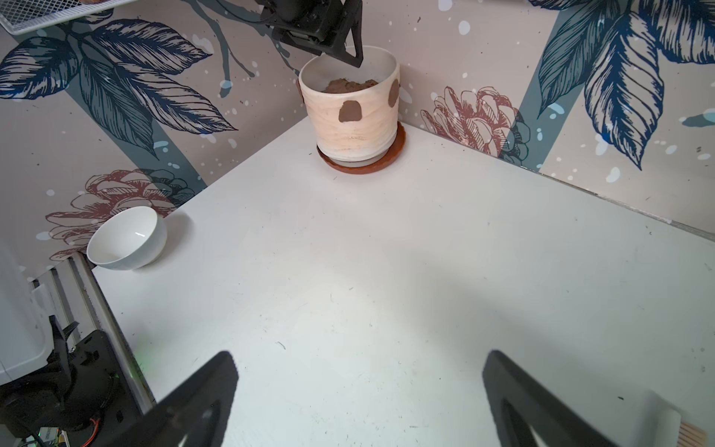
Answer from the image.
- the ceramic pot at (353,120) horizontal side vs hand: Left.
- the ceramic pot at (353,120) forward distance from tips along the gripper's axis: 43.9 cm.
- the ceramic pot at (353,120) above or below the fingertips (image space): Above.
